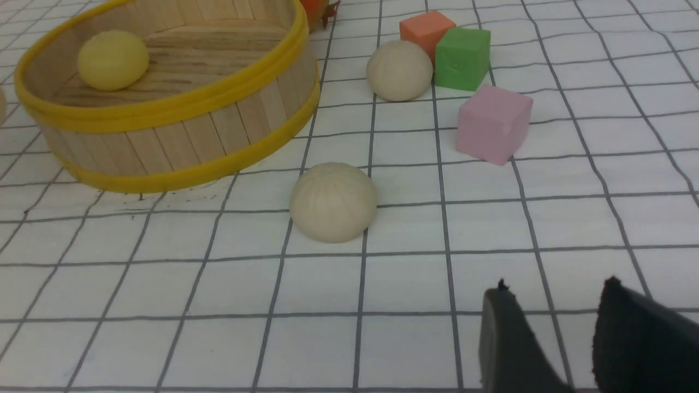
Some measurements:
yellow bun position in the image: (113,60)
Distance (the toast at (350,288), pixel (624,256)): not in frame
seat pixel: not visible
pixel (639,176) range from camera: 11.7 inches
